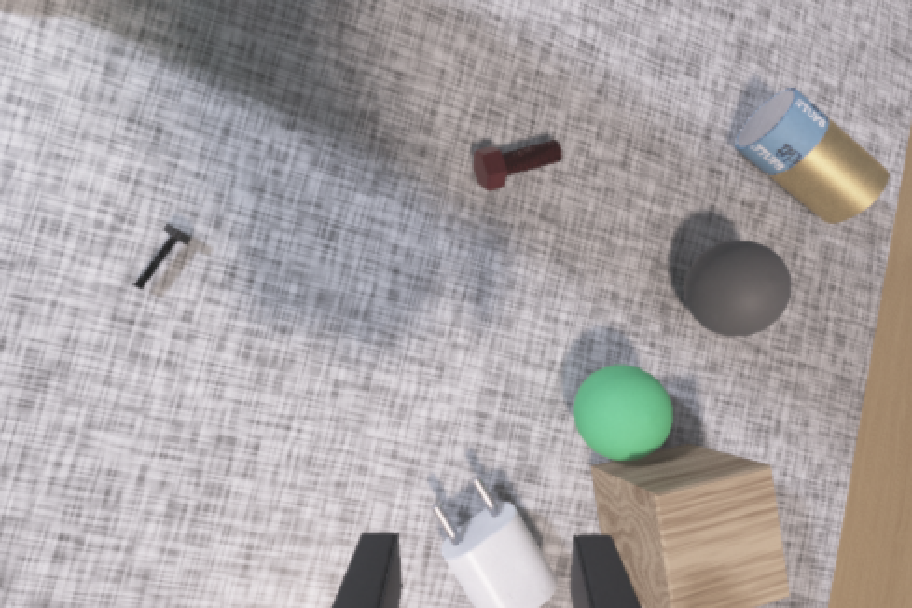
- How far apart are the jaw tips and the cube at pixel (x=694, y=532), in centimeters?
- 10.6 cm
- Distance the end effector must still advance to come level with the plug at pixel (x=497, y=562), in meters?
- 0.061 m
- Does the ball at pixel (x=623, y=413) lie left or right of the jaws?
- right
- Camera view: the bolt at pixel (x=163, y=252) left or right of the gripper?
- left
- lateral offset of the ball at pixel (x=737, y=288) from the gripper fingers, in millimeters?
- right: 103 mm
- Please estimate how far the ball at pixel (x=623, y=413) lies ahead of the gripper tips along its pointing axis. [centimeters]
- 8.3 cm
